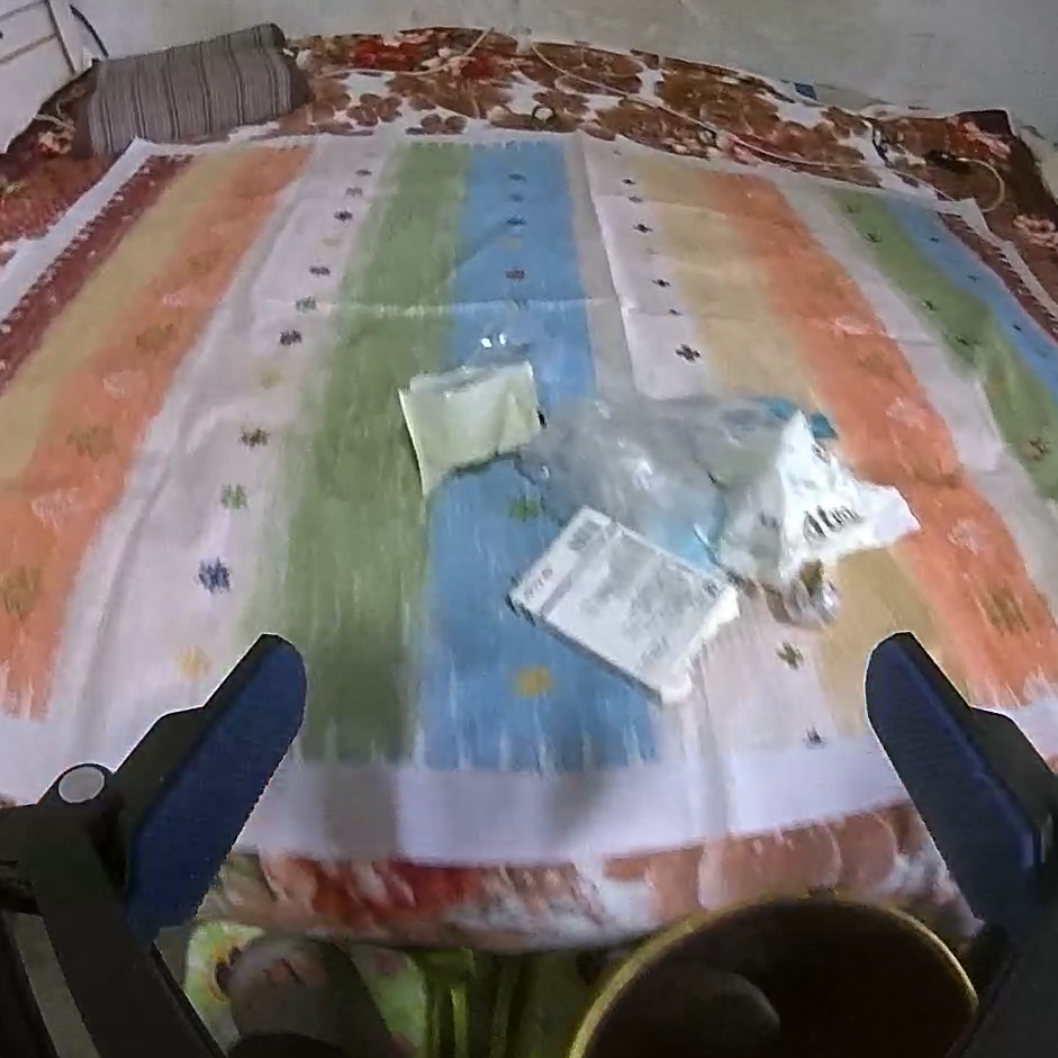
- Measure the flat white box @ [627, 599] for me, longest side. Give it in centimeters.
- 9.9 centimeters.
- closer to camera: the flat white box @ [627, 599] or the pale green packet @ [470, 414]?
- The flat white box.
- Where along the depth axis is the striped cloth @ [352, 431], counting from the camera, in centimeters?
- 46.2 centimeters.
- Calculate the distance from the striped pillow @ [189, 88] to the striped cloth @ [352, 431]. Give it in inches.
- 32.7 inches.
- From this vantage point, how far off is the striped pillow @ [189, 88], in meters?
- 0.852 meters.
